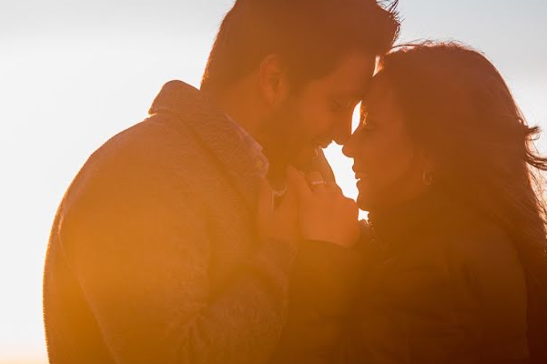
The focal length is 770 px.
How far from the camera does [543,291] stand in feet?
12.4

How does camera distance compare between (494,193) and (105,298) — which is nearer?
(105,298)

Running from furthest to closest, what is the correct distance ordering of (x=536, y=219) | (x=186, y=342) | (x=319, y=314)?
(x=536, y=219), (x=319, y=314), (x=186, y=342)

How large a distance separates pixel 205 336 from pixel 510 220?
1.73m

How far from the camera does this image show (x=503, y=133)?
12.7 feet

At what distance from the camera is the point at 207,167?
3.22 m

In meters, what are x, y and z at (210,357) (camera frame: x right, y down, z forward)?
(-0.22, 0.61, 2.71)

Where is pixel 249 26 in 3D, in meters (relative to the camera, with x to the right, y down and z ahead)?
(-0.12, -0.79, 3.93)

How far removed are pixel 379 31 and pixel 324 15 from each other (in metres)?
0.32

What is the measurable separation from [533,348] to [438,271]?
2.75 feet

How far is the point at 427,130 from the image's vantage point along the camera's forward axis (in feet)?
12.7

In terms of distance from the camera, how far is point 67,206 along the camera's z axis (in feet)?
9.81

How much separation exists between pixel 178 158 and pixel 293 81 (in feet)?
3.12

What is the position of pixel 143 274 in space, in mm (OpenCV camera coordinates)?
(-460, 326, 2731)

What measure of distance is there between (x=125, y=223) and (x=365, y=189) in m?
1.58

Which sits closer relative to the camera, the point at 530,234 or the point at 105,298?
the point at 105,298

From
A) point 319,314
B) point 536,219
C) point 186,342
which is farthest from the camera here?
point 536,219

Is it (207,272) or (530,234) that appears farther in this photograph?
(530,234)

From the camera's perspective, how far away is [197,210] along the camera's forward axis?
305cm

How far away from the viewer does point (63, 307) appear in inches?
121

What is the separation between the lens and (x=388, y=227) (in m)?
3.81

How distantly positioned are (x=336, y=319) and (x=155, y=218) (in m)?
0.92

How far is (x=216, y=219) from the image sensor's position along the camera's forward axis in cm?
310
